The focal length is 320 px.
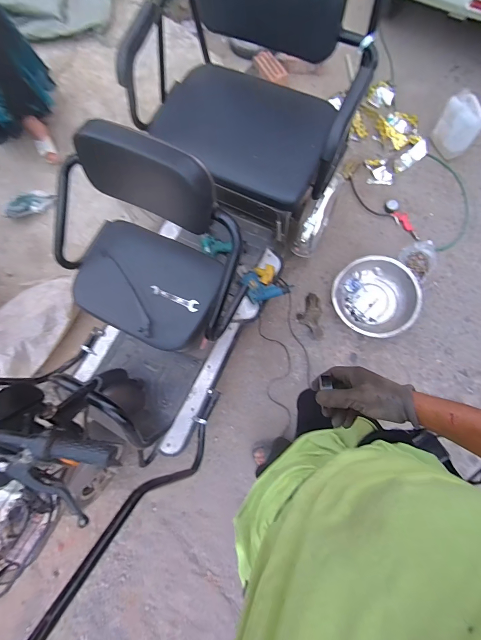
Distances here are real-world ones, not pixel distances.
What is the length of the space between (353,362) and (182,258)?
0.912 m

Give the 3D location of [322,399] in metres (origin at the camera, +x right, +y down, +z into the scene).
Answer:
(0.125, 0.120, 0.487)

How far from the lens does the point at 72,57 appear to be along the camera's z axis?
6.183 feet

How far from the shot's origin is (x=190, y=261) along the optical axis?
40.92 inches

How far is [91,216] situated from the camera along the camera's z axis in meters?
1.712

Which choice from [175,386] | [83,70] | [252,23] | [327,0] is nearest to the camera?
[327,0]

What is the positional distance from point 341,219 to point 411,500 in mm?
1562

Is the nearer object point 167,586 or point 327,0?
point 327,0

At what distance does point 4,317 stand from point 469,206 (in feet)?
7.595

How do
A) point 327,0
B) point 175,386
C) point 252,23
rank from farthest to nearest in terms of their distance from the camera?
point 175,386, point 252,23, point 327,0

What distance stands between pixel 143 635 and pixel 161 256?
1.519 m

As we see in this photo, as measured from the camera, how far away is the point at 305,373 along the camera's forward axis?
149.2 centimetres

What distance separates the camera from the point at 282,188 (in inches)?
55.27

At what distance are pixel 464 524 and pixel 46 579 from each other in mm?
1815

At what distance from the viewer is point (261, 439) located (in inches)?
57.12

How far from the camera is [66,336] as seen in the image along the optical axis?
61.40 inches

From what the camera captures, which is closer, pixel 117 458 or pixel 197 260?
pixel 197 260

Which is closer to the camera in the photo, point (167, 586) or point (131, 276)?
point (131, 276)

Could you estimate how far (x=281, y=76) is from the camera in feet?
6.211

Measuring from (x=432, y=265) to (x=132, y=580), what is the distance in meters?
1.926

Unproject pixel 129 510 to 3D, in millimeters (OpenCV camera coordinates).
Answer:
(-286, 490, 861)

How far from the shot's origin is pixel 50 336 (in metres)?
1.515

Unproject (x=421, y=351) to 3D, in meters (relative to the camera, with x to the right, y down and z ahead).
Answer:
(0.844, 0.146, 1.471)
